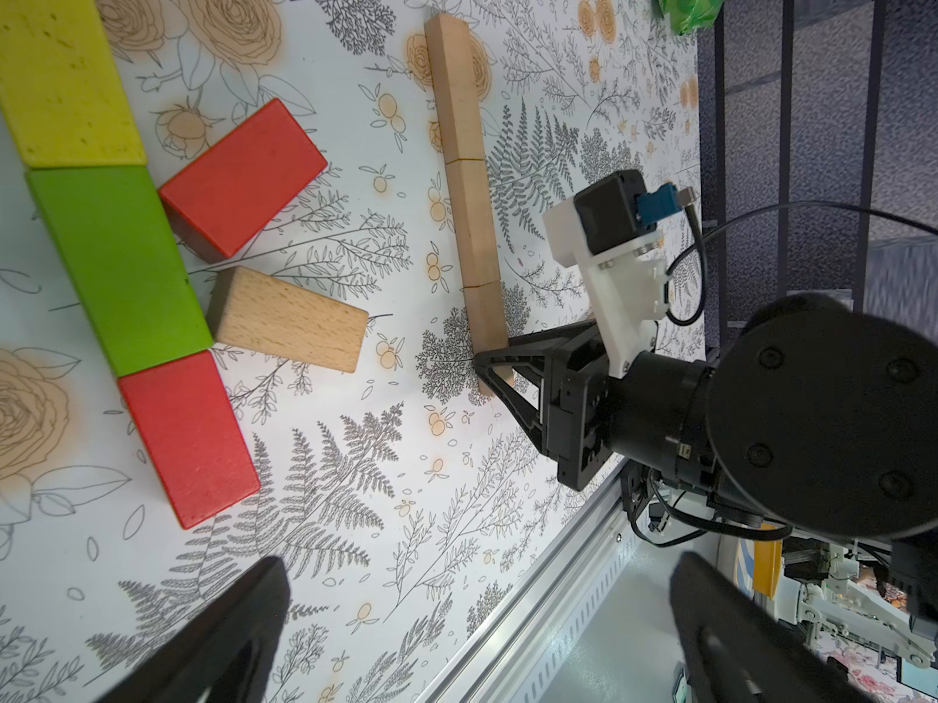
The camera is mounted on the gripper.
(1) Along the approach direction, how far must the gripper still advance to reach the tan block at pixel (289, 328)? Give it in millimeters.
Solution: 90 millimeters.
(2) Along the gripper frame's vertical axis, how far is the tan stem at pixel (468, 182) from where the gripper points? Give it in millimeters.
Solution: Up: 63 millimeters.
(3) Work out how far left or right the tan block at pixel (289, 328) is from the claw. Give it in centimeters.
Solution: Left: 7.7 centimeters.
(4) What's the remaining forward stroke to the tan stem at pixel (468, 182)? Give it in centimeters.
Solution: 20.8 centimeters.
